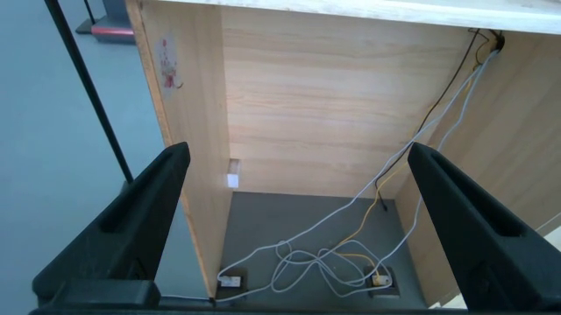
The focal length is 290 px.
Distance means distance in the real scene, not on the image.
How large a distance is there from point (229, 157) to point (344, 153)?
45.6cm

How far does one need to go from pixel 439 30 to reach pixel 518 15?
633mm

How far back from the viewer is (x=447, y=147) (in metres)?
1.029

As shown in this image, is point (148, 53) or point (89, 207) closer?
point (148, 53)

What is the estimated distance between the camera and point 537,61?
728mm

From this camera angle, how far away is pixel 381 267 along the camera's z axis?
47.08 inches

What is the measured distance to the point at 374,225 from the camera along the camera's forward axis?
130.4cm

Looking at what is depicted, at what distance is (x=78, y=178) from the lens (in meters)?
1.335

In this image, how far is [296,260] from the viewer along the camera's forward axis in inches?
46.51

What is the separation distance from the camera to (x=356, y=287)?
1.137m

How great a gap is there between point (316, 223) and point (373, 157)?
1.204ft

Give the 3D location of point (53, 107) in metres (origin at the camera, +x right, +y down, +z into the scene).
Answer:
(-1.197, -0.344, 1.563)

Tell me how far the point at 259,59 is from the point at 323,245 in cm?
76.2

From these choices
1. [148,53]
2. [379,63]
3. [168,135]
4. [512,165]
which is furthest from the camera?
[379,63]

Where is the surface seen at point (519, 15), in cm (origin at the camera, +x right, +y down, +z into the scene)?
(24.3, -16.1, 30.4)

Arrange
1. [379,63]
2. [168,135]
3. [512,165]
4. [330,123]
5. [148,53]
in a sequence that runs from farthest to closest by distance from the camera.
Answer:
[330,123] → [379,63] → [512,165] → [168,135] → [148,53]

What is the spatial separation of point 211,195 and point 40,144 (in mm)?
1127

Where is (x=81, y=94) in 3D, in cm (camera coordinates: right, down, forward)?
(-109.0, -42.3, 161.9)

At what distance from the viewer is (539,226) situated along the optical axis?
0.712 m

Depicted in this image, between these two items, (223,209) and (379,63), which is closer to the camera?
(379,63)

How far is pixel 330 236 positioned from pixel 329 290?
21.5cm

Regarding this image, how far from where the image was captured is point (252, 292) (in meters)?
1.096

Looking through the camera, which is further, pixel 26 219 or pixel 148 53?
pixel 26 219
